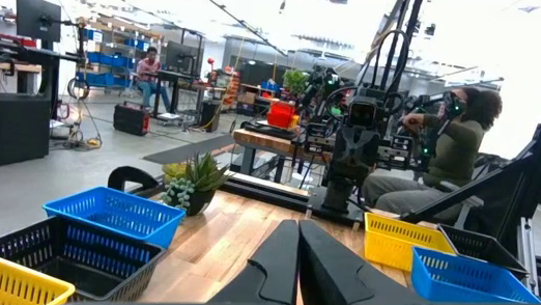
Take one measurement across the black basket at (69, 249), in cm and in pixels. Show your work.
True size ≈ 16.8 cm
Edges: (1, 237), (147, 283)
Apparent size = √((147 - 1)² + (283 - 237)²) = 153 px
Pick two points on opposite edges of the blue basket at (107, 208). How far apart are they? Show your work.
True size ≈ 16.5 cm
Edges: (64, 198), (176, 228)
Apparent size = √((176 - 64)² + (228 - 198)²) = 116 px
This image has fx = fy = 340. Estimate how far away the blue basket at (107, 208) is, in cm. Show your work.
Distance = focal length × true size / apparent size = 340 × 16.5 / 116 = 48.4 cm
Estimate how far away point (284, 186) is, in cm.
91.2
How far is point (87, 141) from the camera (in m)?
3.846
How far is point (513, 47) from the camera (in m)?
3.468
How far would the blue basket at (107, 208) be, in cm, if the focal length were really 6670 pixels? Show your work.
Distance = focal length × true size / apparent size = 6670 × 16.5 / 116 = 948.8 cm
